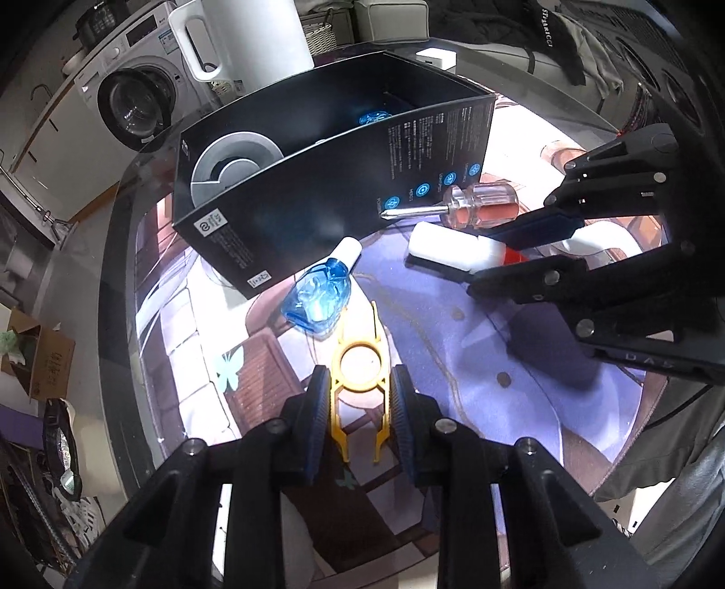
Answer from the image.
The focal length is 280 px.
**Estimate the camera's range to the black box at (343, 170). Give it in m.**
0.117m

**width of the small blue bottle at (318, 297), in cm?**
2.6cm

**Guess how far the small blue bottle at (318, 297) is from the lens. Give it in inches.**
5.3in

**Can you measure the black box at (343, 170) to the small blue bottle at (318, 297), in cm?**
6.2cm

